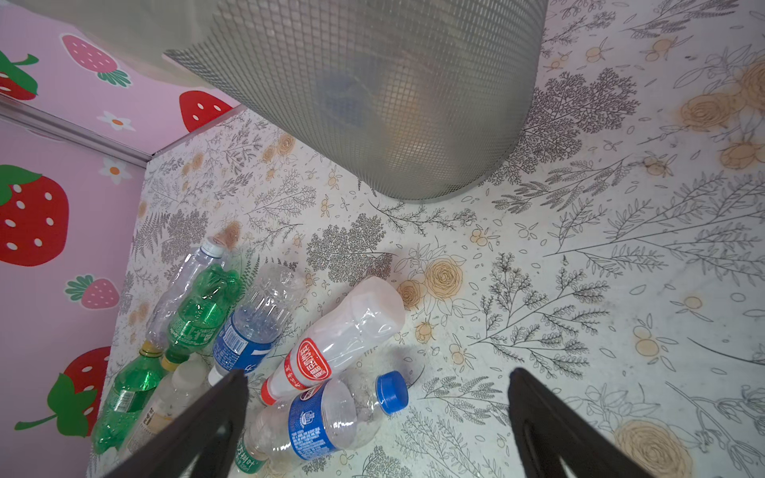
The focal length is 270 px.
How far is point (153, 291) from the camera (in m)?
0.541
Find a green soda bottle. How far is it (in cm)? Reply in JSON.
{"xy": [216, 287], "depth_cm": 38.0}
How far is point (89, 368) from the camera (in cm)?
58.1
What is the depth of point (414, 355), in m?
0.275
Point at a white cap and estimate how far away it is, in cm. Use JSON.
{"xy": [189, 374], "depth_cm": 38.3}
